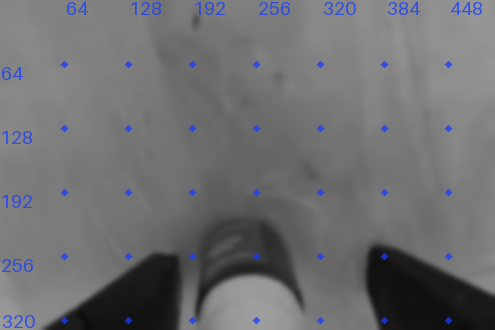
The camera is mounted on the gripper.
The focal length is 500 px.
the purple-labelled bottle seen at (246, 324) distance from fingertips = 4 cm
